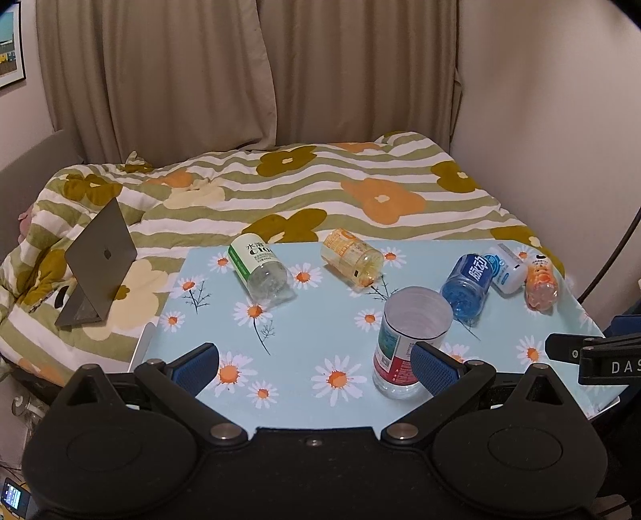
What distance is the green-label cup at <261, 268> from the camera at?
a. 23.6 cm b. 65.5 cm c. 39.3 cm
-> c
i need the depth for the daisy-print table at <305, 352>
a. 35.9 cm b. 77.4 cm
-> a
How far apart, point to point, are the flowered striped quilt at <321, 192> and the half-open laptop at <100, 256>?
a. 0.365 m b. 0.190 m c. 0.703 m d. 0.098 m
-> c
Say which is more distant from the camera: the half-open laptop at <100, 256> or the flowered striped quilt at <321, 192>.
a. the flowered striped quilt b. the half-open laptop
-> a
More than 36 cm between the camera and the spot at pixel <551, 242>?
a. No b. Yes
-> b
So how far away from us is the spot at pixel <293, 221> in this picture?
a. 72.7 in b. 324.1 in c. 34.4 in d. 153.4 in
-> c
